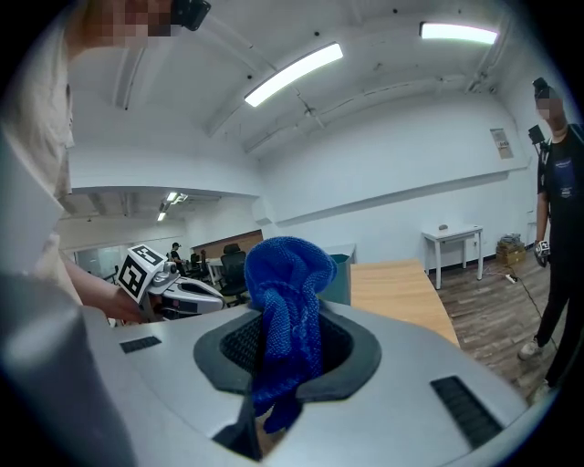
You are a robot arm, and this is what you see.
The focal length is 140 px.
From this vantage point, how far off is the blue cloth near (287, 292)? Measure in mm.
The depth is 88 millimetres.
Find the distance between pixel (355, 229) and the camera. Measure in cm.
I'd estimate 244.3 centimetres.
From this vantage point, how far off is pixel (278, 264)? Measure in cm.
9.7 centimetres or so.
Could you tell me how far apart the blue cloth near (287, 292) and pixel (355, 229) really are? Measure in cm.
Straight line: 265.5 centimetres.
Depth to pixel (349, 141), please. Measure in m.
Looks like 2.164 metres.
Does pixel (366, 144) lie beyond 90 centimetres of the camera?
yes
